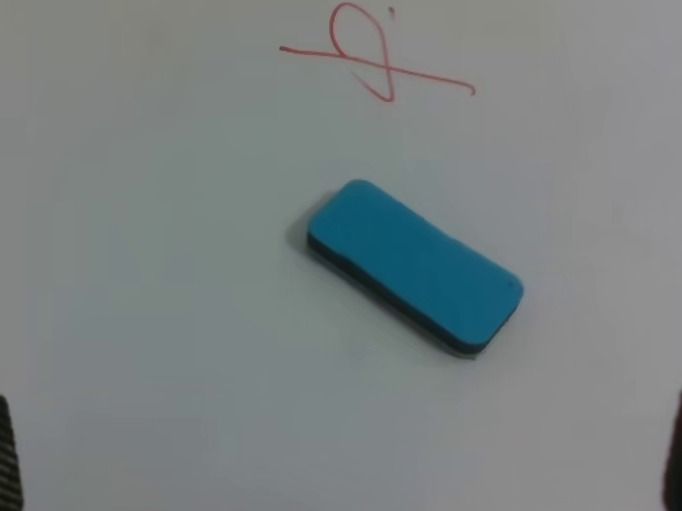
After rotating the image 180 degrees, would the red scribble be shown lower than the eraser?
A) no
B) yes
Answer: B)
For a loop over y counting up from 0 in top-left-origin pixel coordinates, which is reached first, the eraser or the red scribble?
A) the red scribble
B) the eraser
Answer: A)
